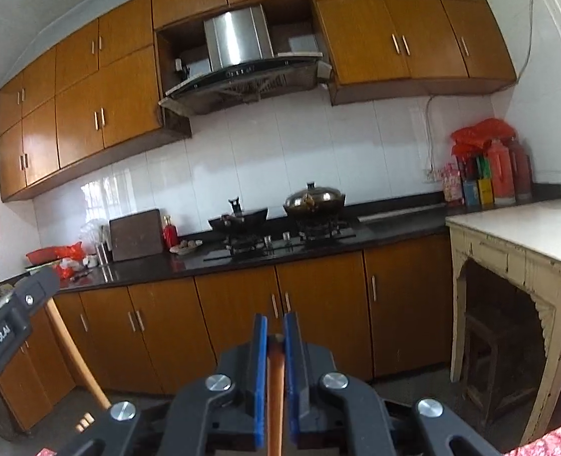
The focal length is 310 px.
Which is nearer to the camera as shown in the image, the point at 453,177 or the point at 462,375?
the point at 462,375

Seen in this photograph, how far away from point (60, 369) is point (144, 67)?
74.68 inches

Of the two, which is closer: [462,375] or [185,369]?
[462,375]

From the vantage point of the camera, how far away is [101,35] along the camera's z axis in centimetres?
140.3

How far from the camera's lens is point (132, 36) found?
4.563 feet

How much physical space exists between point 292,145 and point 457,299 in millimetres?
1208

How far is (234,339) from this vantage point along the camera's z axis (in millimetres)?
1345

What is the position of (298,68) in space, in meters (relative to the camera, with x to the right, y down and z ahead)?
(0.087, -0.765, 1.339)

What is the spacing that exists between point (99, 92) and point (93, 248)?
1063 mm

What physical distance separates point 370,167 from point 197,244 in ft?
3.628

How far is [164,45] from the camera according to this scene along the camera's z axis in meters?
1.483

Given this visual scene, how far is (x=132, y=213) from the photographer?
73.39 inches

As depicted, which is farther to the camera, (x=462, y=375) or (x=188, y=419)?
(x=462, y=375)

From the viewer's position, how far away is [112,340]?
1422 millimetres

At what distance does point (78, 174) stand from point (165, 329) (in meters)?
1.324

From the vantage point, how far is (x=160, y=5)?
1.351m

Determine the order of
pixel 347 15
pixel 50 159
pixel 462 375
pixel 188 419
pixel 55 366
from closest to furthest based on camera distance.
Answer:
1. pixel 188 419
2. pixel 462 375
3. pixel 347 15
4. pixel 55 366
5. pixel 50 159

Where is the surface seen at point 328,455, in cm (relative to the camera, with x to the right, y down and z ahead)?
(18.7, 85.5, 92.2)

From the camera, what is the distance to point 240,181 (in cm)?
180.9

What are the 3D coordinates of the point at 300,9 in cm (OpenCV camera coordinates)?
(12.4, -129.3, 148.5)

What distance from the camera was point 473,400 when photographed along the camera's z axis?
0.963 m

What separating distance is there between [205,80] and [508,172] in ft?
5.255

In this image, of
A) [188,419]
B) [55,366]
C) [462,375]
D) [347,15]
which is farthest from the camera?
[55,366]
